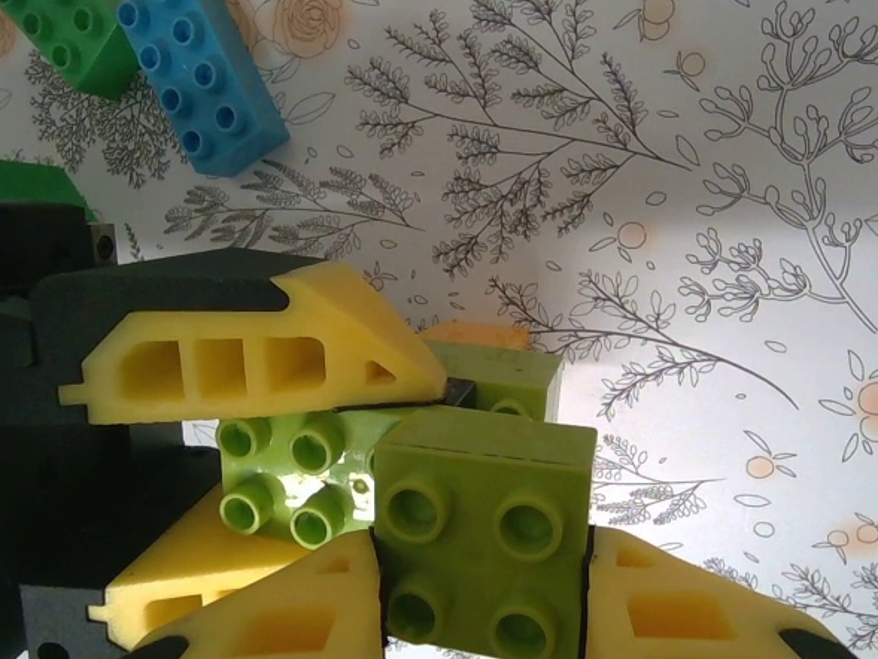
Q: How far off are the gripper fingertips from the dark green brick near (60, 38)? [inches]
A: 9.6 in
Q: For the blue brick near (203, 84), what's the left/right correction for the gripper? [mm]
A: Left by 93 mm
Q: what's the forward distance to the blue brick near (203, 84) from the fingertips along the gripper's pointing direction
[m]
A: 0.148 m
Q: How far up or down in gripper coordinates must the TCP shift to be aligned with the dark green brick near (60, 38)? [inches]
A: Up by 3.3 in
